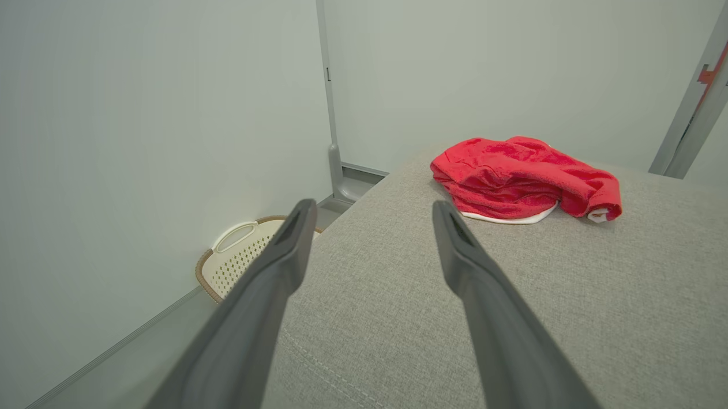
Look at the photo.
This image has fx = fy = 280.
Q: Which is nearest the camera out of the spot at pixel (x=613, y=269) and the cream perforated basket seen at (x=238, y=254)? Format: JSON
A: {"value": "spot at pixel (x=613, y=269)"}
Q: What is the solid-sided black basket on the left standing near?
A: The basket is not black or solid-sided; it is cream with small holes, and it is near the pale wall panel.
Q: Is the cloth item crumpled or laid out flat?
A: It is crumpled in a heap.
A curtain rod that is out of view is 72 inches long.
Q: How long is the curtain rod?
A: The curtain rod is 72 inches long.
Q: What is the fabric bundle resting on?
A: It is resting on a grey, fabric-like surface.
